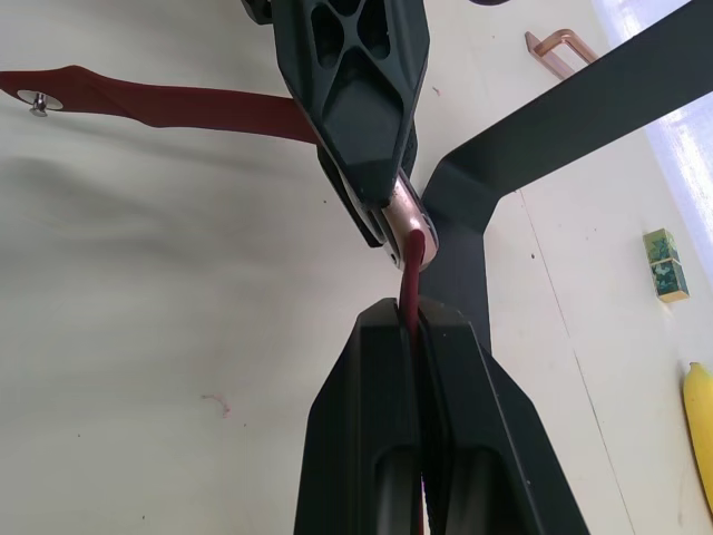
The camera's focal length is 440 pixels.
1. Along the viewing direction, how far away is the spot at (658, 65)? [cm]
16 centimetres
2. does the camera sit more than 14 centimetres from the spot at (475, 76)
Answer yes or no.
Yes
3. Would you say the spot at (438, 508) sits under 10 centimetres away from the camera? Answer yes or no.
Yes
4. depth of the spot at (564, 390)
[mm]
276 millimetres
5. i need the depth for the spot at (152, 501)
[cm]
13 centimetres
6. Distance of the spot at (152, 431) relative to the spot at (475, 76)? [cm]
33 centimetres
